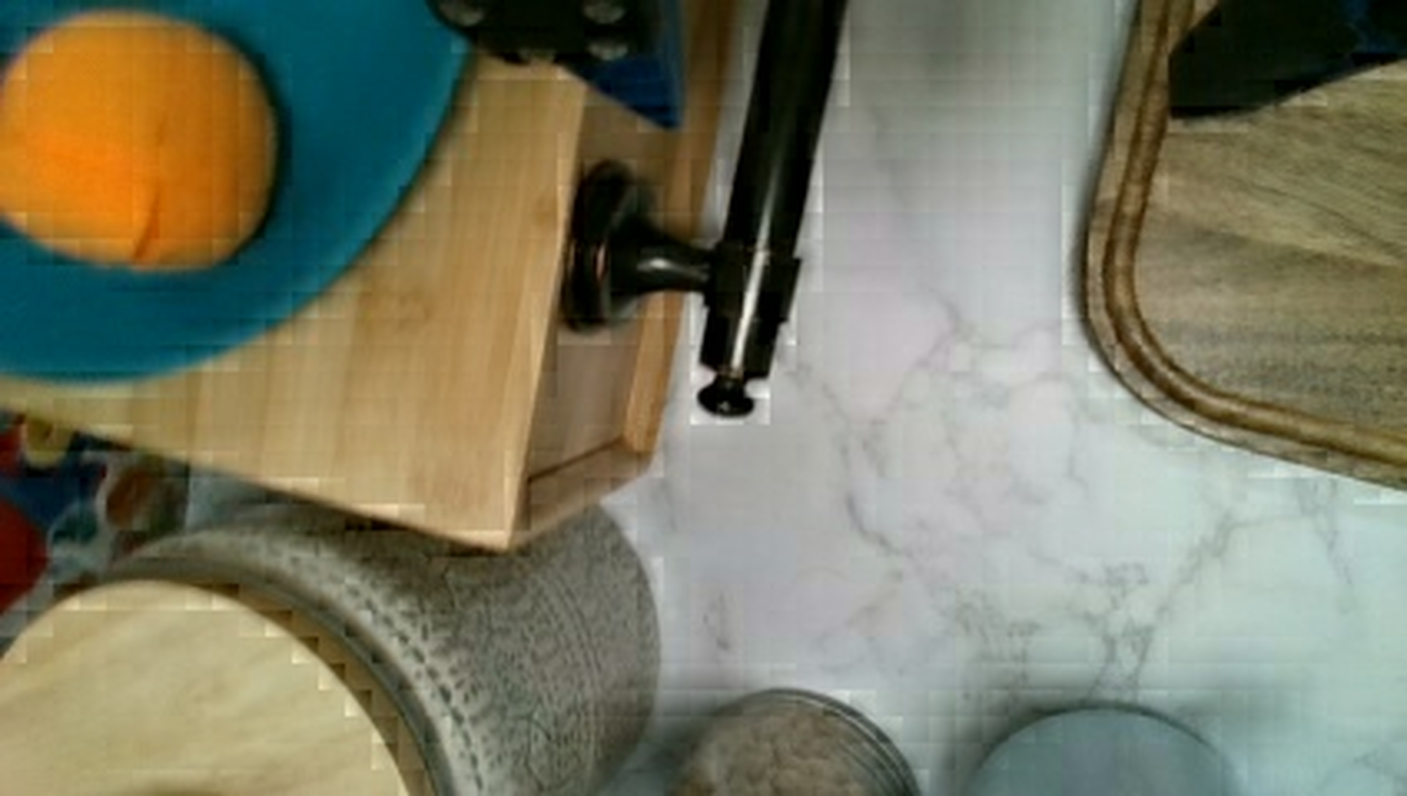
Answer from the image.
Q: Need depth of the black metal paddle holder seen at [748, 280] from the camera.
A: 0.278 m
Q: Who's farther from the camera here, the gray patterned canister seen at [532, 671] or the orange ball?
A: the gray patterned canister
